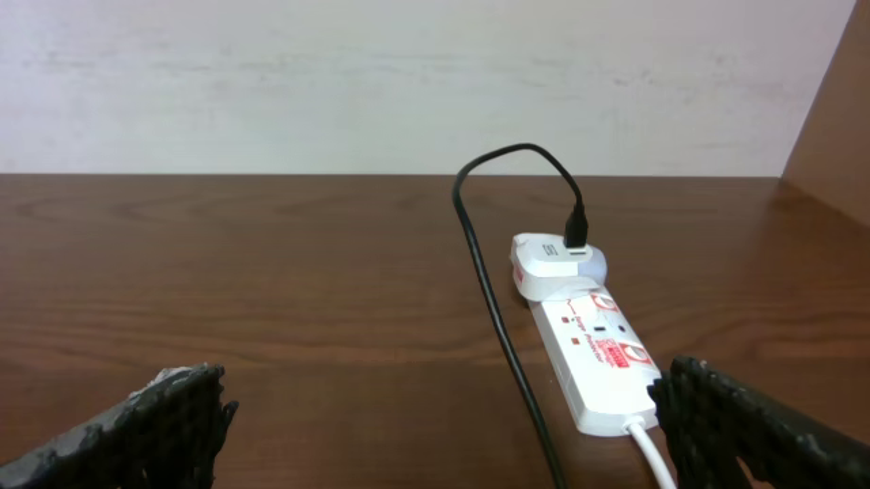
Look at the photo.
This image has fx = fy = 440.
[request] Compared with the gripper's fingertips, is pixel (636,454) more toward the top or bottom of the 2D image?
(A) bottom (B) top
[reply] A
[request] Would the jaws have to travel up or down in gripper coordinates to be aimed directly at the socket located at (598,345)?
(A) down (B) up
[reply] A
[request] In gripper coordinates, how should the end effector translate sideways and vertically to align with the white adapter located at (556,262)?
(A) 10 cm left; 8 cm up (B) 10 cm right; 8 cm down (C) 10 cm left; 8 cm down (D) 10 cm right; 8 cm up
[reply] B
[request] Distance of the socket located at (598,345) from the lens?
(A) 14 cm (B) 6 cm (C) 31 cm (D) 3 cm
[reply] C
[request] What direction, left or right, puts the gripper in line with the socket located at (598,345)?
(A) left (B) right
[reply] B
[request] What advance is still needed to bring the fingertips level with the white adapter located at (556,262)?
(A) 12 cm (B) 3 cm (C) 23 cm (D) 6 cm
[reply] C
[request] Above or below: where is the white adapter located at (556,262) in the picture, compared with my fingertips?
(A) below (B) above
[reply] B
